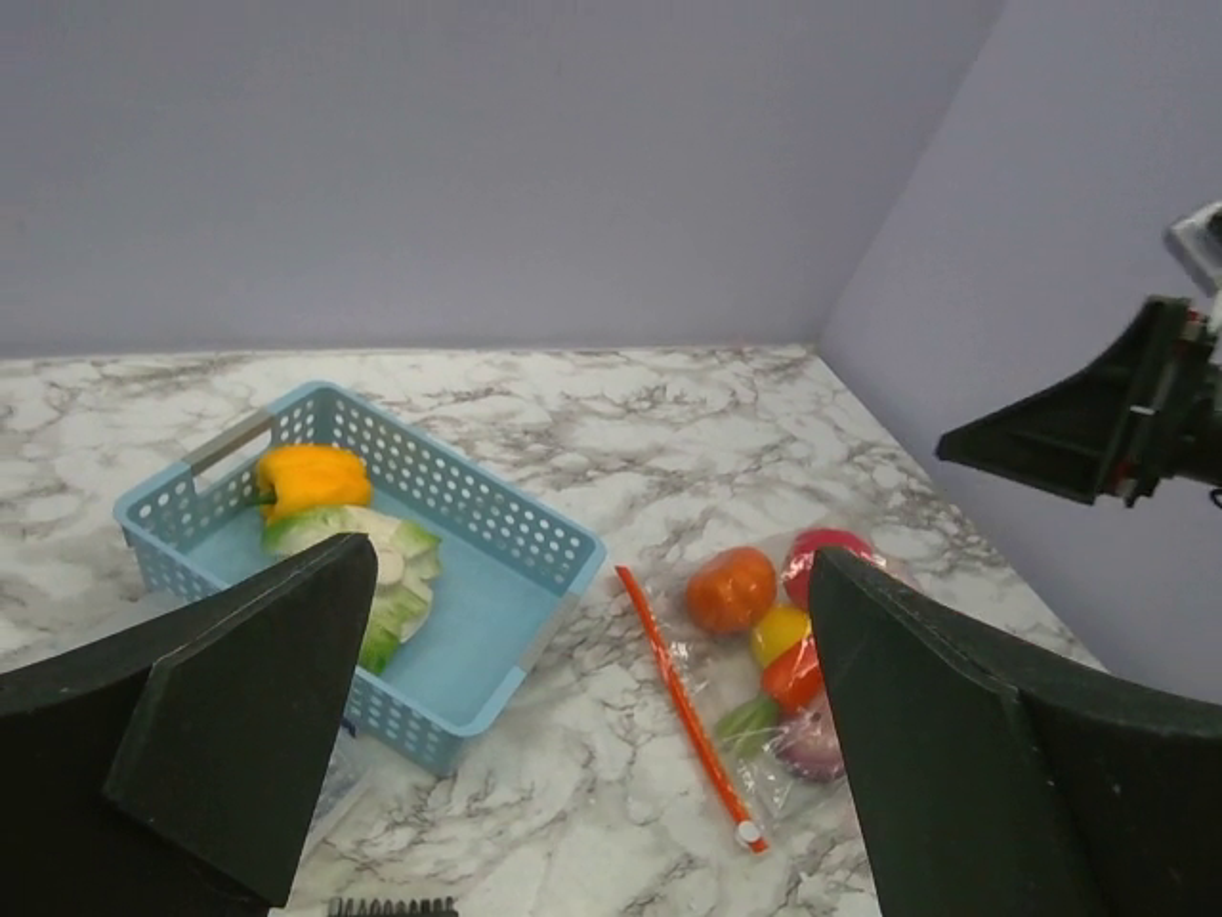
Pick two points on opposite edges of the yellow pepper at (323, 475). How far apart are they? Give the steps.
Physical size ≈ 8.2 cm
Opposite edges: (258, 487), (363, 469)
Size in pixels = √((363 - 258)² + (487 - 469)²) = 107 px
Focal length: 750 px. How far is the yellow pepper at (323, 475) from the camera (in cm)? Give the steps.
Depth = focal length · physical size / size in pixels = 750 · 8.2 / 107 = 57.5 cm
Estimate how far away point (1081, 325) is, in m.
0.843
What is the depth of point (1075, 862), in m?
0.063
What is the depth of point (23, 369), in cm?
66.5
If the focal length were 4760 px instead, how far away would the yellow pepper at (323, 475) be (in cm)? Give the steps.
Depth = focal length · physical size / size in pixels = 4760 · 8.2 / 107 = 364.8 cm
